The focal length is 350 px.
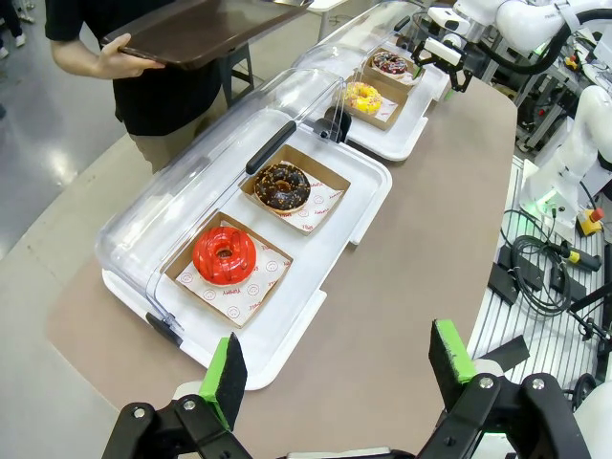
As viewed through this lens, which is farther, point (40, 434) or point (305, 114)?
point (40, 434)

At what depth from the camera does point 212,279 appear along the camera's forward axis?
46.9 cm

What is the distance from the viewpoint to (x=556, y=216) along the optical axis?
2.697 ft

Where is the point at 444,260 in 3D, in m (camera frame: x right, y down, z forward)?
(0.246, 0.047, 0.577)

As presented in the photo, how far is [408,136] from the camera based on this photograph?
2.307 ft

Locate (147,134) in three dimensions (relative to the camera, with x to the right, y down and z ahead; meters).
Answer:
(-0.411, -0.261, 0.817)

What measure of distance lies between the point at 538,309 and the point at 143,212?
0.842 m

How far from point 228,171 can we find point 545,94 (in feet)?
9.751

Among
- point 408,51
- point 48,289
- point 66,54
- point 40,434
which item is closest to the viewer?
point 66,54

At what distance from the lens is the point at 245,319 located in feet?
1.557

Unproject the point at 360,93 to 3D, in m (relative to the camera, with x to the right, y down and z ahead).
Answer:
(0.125, -0.314, 0.724)

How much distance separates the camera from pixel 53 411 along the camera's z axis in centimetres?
101.9

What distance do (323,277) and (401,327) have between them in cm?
14.5

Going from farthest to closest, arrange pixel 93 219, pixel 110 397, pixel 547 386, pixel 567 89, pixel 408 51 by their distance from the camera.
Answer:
pixel 567 89, pixel 93 219, pixel 408 51, pixel 110 397, pixel 547 386

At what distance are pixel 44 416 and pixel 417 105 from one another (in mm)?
1742

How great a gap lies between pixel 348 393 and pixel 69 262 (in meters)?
1.461

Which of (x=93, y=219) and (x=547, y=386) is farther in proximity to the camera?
(x=93, y=219)

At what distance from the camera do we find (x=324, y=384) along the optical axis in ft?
1.480

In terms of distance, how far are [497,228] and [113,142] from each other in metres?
1.893

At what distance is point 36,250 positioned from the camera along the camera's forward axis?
4.372 feet

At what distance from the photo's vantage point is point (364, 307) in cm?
51.6

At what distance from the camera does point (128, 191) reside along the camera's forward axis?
155.8 cm

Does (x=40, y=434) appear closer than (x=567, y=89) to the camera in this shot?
Yes
